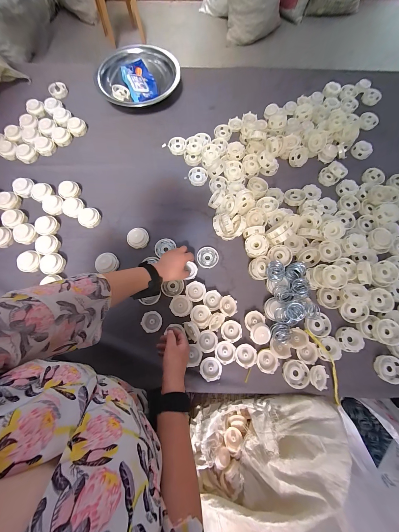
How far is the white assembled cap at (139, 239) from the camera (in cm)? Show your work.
Endpoints: (126, 238), (149, 238)
Real size ~ 6.8 cm
Apparent size = 149 - 126 = 23 px
Focal length ~ 190 px
Depth = focal length * real size / apparent size = 190 * 6.8 / 23 = 56.2 cm
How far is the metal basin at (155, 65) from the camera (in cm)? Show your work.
Endpoints: (96, 76), (181, 76)
Real size ~ 31.0 cm
Apparent size = 181 - 96 = 85 px
Depth = focal length * real size / apparent size = 190 * 31.0 / 85 = 69.3 cm
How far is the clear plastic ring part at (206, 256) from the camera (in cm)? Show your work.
Endpoints: (196, 257), (219, 257)
Real size ~ 6.7 cm
Apparent size = 219 - 196 = 23 px
Depth = focal length * real size / apparent size = 190 * 6.7 / 23 = 55.3 cm
